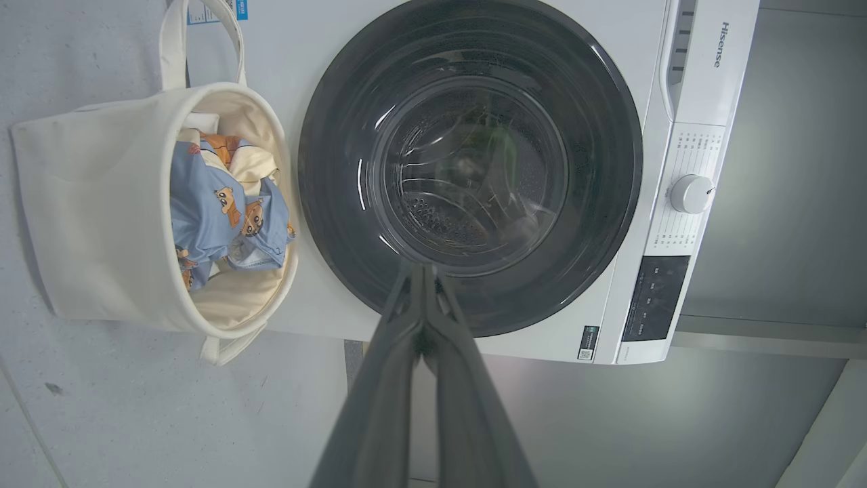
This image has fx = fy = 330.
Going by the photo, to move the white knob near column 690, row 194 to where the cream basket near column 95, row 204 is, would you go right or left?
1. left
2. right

1.

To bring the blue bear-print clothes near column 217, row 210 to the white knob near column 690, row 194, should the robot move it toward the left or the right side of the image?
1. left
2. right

2.

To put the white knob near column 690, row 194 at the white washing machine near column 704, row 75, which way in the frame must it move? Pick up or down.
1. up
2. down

1.

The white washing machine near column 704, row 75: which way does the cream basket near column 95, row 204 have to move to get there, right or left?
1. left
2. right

2.

